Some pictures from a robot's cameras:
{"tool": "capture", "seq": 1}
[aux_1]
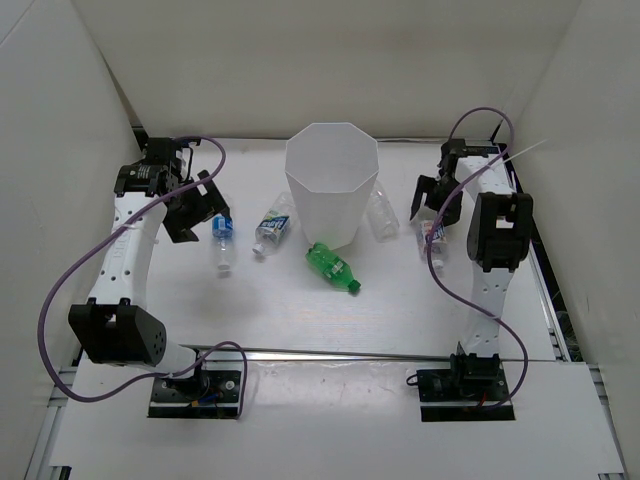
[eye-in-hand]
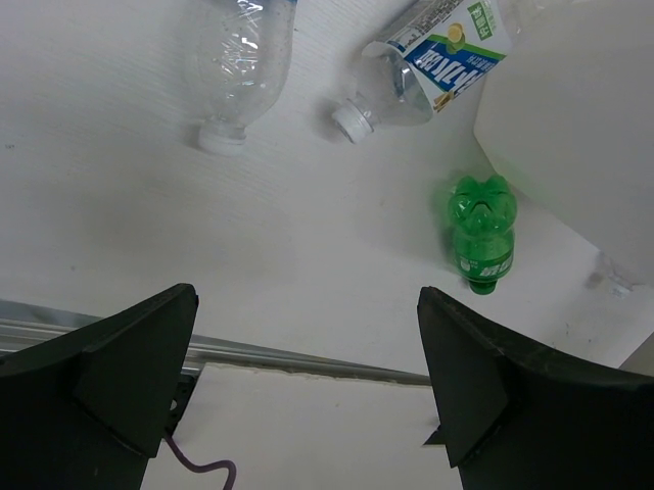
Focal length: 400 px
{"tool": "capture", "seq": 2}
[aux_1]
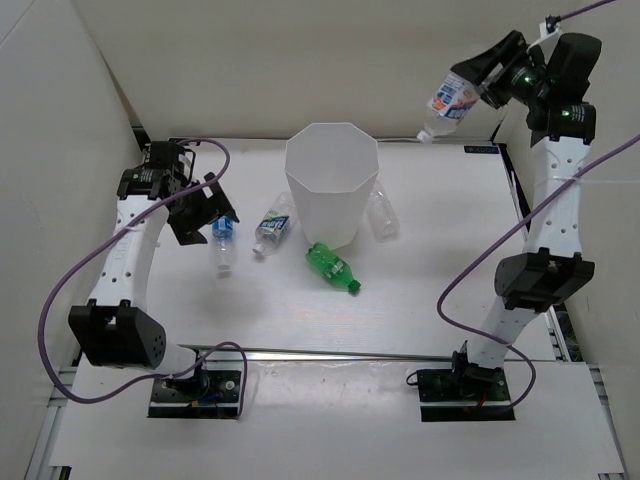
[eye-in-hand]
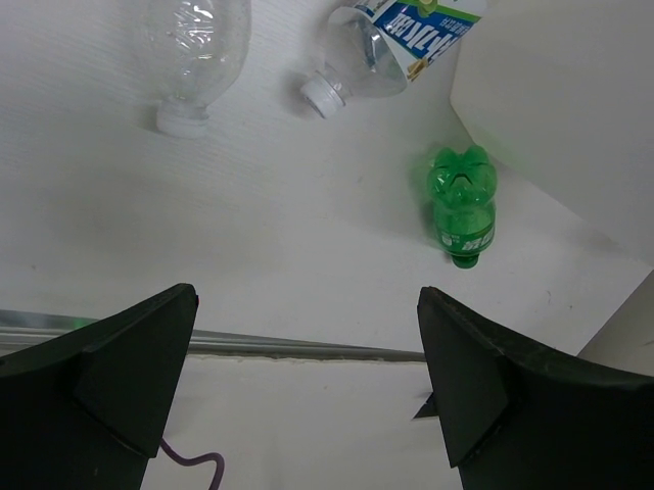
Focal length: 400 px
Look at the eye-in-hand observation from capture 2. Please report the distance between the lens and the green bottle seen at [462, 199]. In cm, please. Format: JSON {"value_cm": 36.1}
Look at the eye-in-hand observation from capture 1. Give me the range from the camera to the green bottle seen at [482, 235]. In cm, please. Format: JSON {"value_cm": 37.9}
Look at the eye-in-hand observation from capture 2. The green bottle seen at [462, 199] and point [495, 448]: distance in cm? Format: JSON {"value_cm": 30.3}
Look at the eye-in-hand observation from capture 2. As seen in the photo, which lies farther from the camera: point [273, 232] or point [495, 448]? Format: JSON {"value": "point [273, 232]"}
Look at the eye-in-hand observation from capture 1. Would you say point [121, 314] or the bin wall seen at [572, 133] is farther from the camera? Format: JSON {"value": "bin wall seen at [572, 133]"}
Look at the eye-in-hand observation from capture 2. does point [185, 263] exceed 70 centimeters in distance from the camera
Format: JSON {"value": false}
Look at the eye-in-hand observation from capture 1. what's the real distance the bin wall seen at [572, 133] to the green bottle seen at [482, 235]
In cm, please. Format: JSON {"value_cm": 12.6}
